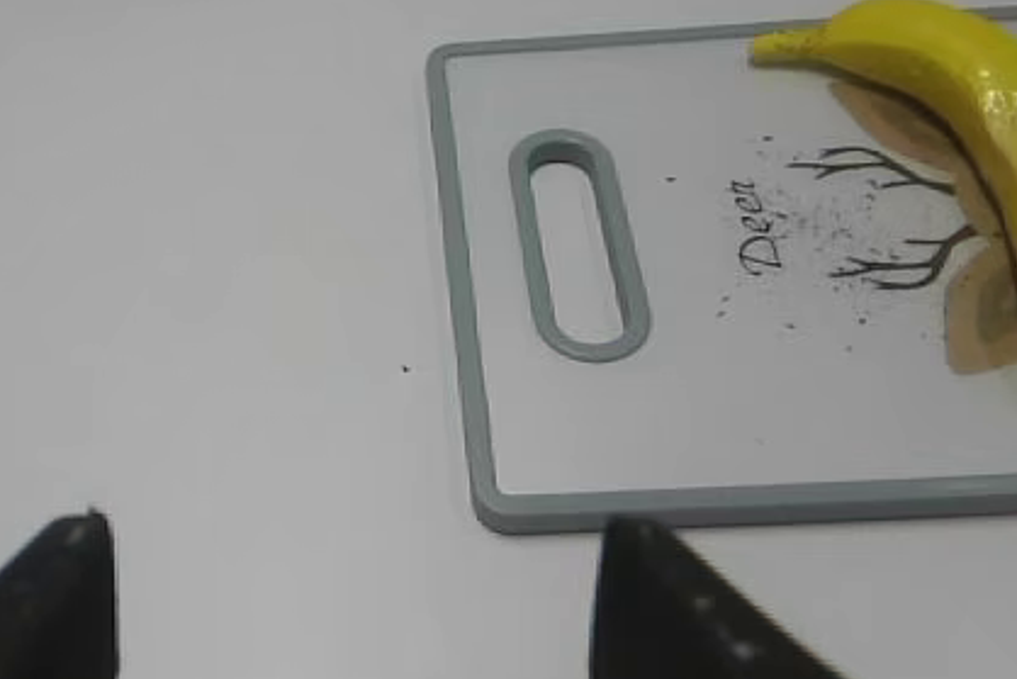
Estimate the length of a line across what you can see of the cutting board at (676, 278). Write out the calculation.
Physical size ≈ 19.3 cm
Opposite edges: (451, 291), (1008, 261)
Size in pixels = sqrt((1008 - 451)^2 + (291 - 261)^2) = 558 px
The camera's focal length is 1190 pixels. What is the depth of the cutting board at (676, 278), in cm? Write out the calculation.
Depth = focal length * physical size / size in pixels = 1190 * 19.3 / 558 = 41.2 cm
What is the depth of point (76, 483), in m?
0.396
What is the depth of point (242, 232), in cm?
46.1
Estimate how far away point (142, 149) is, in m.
0.494
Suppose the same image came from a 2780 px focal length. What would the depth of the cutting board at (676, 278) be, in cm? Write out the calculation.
Depth = focal length * physical size / size in pixels = 2780 * 19.3 / 558 = 96.2 cm
